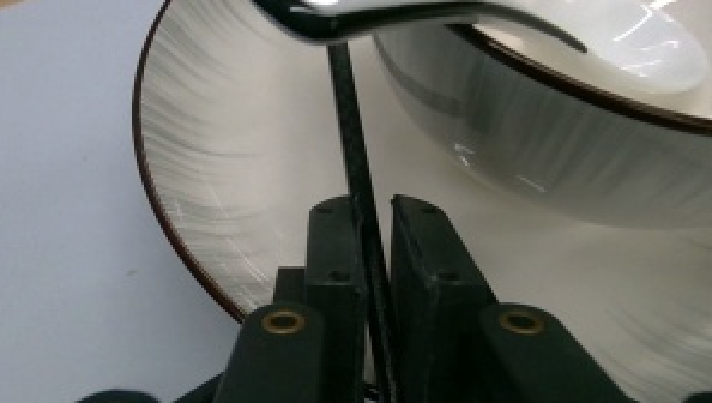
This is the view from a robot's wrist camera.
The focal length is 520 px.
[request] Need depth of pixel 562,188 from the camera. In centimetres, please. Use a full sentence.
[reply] In camera coordinates, pixel 562,188 has a depth of 9 cm.
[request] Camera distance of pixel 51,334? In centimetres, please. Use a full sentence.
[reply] Pixel 51,334 has a depth from the camera of 13 cm.
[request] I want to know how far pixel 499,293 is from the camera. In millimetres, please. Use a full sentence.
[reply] Measured from the camera, pixel 499,293 is 126 mm away.
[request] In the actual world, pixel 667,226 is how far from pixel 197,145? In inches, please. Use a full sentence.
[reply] Pixel 667,226 and pixel 197,145 sit about 4 in from each other.
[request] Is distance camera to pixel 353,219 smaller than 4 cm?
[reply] no
